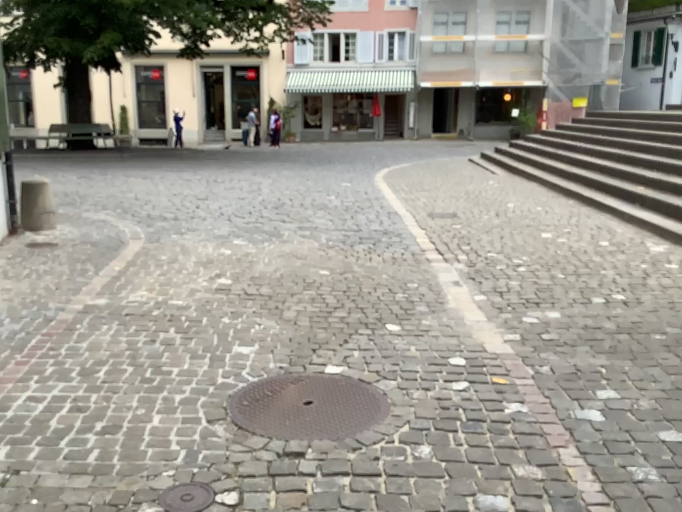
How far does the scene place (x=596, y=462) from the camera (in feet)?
9.00

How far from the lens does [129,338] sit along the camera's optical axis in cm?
384

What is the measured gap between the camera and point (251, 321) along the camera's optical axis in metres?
4.21

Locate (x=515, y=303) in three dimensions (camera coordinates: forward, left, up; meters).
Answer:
(4.62, -1.07, -0.29)

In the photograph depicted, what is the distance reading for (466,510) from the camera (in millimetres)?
2416

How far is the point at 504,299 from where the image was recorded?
4.69m

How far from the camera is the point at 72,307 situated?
170 inches

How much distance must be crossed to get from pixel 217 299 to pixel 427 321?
1308 millimetres

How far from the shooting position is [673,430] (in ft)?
9.78

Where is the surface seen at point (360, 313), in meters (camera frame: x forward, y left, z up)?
(4.40, -0.12, -0.35)

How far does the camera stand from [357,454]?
9.05 ft

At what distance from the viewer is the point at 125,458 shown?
8.72ft

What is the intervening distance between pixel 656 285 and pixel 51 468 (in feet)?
13.2

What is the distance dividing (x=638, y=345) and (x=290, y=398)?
6.25 feet

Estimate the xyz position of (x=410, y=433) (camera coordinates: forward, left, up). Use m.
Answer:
(2.92, -0.27, -0.70)
